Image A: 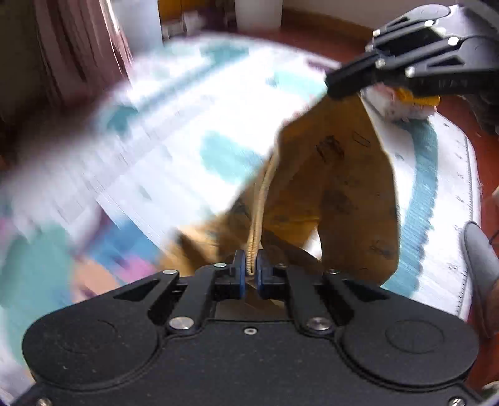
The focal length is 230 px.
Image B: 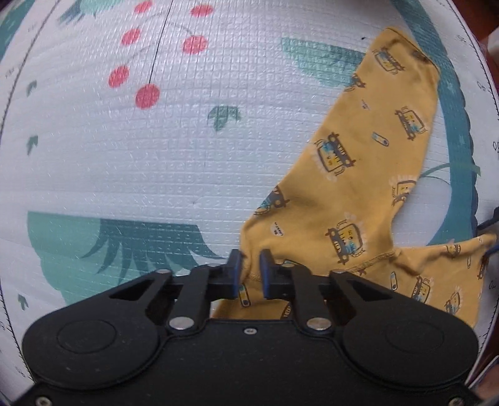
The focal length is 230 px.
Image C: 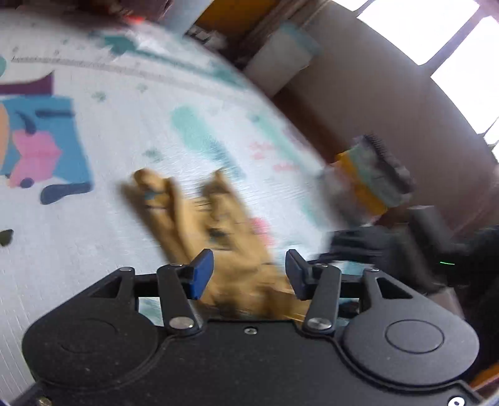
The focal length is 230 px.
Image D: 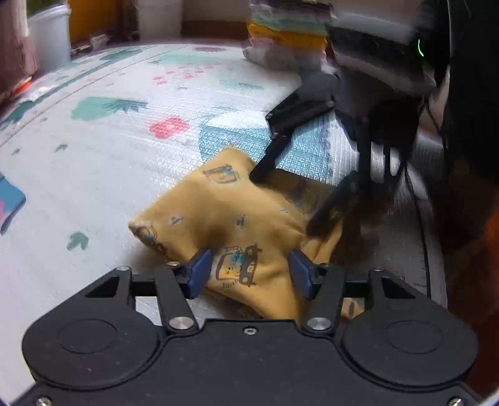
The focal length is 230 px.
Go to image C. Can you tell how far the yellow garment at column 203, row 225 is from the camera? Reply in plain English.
The camera sees the yellow garment at column 203, row 225 at a depth of 24.8 cm.
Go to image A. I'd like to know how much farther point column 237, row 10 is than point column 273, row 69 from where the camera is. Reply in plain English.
The distance from the camera to point column 237, row 10 exceeds that to point column 273, row 69 by 32.3 cm.
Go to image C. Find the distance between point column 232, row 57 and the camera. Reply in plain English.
The range from the camera to point column 232, row 57 is 127.6 cm.
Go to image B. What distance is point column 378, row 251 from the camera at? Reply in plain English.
Relative to the camera, point column 378, row 251 sits at a depth of 15.5 cm.
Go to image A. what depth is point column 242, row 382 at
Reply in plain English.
From the lens, point column 242, row 382 is about 4.1 cm away.
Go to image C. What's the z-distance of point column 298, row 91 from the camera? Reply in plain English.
Point column 298, row 91 appears at a camera distance of 156.7 cm.
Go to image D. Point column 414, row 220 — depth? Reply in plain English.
Measured from the camera, point column 414, row 220 is 22.6 cm away.
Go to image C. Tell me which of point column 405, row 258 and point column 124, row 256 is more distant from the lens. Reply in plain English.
Given point column 405, row 258 and point column 124, row 256, the farther one from the lens is point column 405, row 258.
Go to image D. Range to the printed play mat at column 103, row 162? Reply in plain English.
Measured from the camera, the printed play mat at column 103, row 162 is 24.3 cm away.
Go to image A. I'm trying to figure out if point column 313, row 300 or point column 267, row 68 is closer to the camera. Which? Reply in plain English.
When point column 313, row 300 and point column 267, row 68 are compared by distance to the camera, the closer is point column 313, row 300.
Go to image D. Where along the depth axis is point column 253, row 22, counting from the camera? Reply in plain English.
Judging by eye, point column 253, row 22 is 55.6 cm from the camera.
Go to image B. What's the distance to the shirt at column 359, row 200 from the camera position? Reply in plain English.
The shirt at column 359, row 200 sits 16.2 cm from the camera.
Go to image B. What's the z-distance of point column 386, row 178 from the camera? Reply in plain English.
The estimated depth of point column 386, row 178 from the camera is 16.7 cm.
